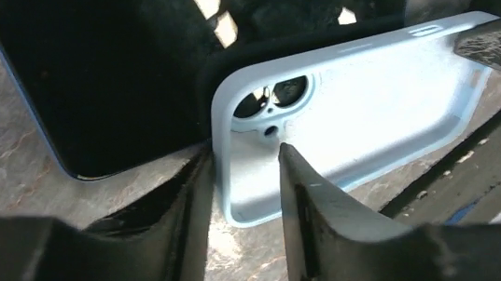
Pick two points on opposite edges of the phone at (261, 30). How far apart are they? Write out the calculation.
Actual size ≈ 15.0 cm
Endpoints: (15, 80), (405, 1)
Size in the image = √((405 - 15)² + (80 - 1)²) = 398 px
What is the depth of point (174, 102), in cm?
13.0
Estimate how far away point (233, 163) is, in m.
0.153
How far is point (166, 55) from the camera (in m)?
0.121
